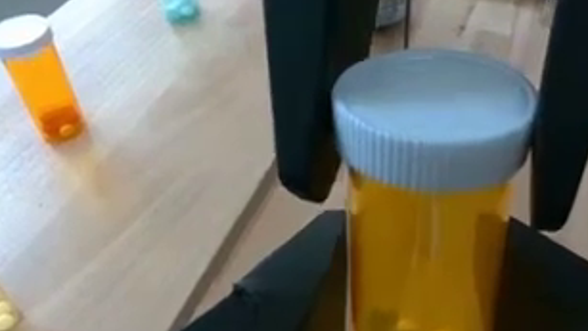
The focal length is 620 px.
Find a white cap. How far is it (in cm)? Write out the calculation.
Location: (433, 108)
Endpoints: (334, 120), (531, 120)
Apparent span = 531 - 334 = 197 px
Actual span ≈ 2.7 cm
Depth = focal length × actual span / apparent span = 620 × 2.7 / 197 = 8.5 cm
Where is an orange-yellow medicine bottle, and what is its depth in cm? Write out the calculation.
Location: (22, 35)
Endpoints: (11, 19), (70, 136)
Apparent span = √((70 - 11)² + (136 - 19)²) = 131 px
Actual span ≈ 6.2 cm
Depth = focal length × actual span / apparent span = 620 × 6.2 / 131 = 29.3 cm
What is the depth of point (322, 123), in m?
0.11
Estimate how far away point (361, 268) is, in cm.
9.4
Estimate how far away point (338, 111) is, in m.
0.09
